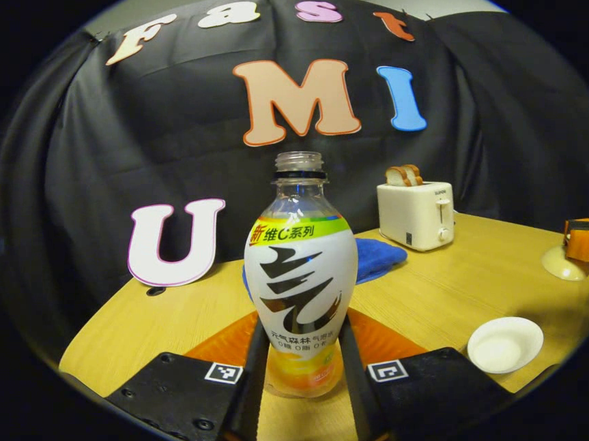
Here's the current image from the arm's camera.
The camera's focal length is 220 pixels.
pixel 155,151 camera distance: 523 mm
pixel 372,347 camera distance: 80 mm
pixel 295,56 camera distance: 547 mm
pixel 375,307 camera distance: 284 mm
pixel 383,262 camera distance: 385 mm
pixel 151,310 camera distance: 346 mm
